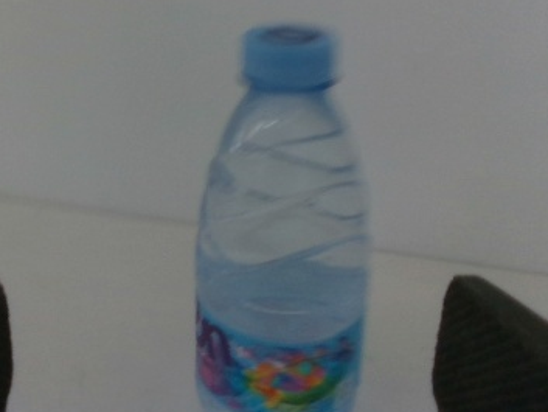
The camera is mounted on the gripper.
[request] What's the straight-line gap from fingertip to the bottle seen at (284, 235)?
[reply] I estimate 10.9 cm.
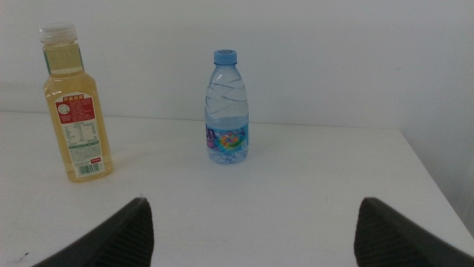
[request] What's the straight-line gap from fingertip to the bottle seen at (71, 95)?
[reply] I estimate 36.5 cm.
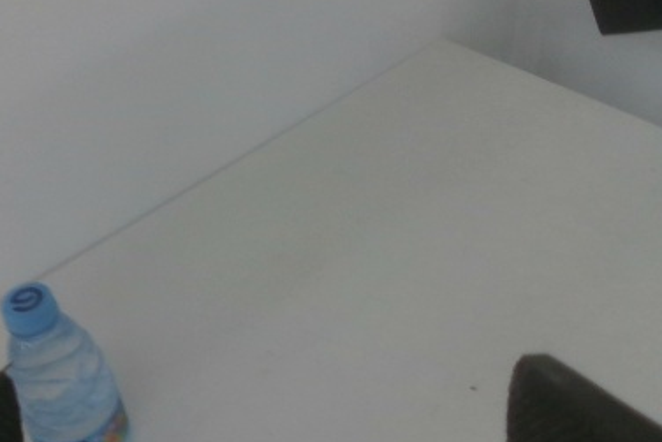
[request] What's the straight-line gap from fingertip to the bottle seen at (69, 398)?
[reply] I estimate 41.3 cm.
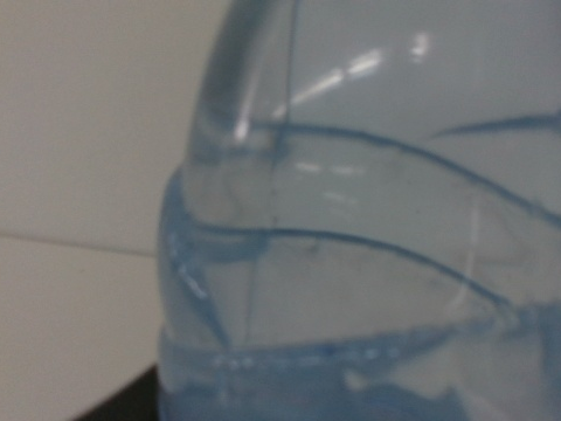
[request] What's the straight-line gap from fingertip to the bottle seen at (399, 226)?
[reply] I estimate 10.6 cm.
